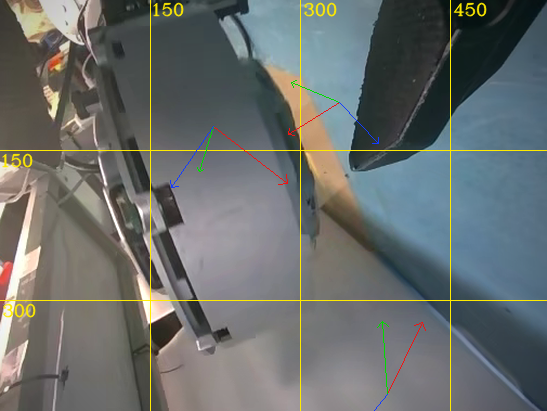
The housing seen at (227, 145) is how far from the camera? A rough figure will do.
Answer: About 9 cm.
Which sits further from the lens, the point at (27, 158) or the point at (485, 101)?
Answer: The point at (485, 101).
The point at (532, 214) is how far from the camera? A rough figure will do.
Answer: About 29 cm.
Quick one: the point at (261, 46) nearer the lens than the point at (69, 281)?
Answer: Yes.
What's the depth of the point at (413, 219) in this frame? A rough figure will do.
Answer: About 50 cm.
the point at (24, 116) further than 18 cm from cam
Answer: No.
